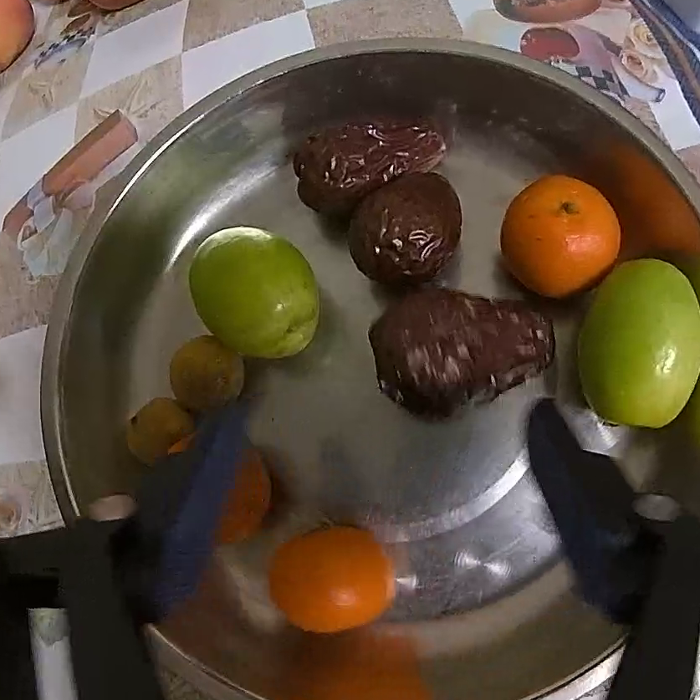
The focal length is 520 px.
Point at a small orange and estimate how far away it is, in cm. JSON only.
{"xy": [560, 230], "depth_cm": 14.4}
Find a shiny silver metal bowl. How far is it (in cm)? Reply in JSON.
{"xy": [487, 641], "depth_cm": 12.5}
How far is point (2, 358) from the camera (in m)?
0.20
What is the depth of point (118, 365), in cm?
17.2
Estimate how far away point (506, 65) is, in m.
0.17
